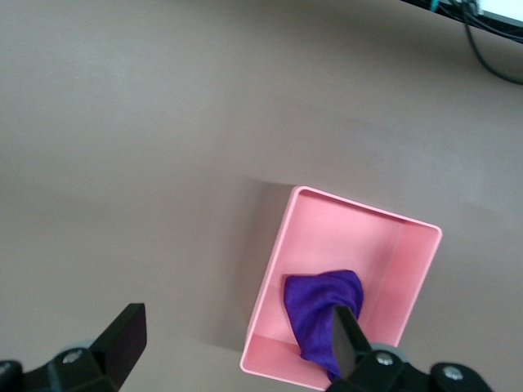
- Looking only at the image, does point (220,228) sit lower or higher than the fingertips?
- higher
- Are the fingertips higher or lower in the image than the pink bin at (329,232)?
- lower
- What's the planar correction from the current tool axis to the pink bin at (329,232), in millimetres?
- right: 137 mm and down: 54 mm
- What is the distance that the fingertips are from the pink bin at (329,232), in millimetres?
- 444 mm
